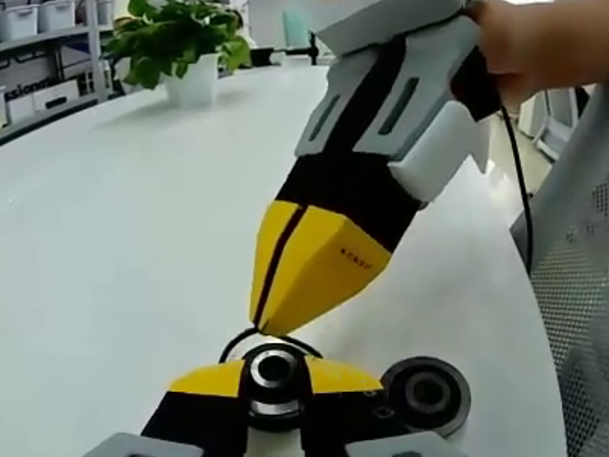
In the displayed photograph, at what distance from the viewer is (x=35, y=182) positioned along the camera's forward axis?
35.1cm

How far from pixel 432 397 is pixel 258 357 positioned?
0.07 m

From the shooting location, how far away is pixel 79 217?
0.865 feet

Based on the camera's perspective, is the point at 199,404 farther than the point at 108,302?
No

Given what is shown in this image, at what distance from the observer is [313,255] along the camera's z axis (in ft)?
0.31

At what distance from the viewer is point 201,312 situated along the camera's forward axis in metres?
0.17

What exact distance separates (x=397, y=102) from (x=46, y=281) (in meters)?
0.26

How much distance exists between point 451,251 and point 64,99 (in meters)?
2.63

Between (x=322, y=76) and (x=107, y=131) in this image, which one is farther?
(x=322, y=76)

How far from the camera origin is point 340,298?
10.2cm

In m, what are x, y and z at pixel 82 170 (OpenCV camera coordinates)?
(-0.317, -0.081, 0.378)

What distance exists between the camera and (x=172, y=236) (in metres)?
0.24

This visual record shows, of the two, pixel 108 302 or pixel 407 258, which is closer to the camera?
pixel 108 302

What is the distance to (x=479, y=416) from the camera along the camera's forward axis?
11.4 centimetres

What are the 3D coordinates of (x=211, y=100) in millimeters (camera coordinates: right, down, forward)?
(-229, -318, 736)

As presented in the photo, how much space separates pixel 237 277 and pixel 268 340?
0.06 metres

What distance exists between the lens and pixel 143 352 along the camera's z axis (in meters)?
0.15

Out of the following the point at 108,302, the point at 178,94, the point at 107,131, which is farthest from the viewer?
the point at 178,94

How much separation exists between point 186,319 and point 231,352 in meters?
0.04

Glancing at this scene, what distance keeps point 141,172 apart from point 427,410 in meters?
0.38

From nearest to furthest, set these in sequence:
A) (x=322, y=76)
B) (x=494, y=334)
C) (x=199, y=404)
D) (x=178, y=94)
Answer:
1. (x=199, y=404)
2. (x=494, y=334)
3. (x=178, y=94)
4. (x=322, y=76)

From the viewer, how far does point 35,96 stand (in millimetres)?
1546

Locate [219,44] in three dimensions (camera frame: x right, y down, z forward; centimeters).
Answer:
(-19.5, -43.0, 64.6)
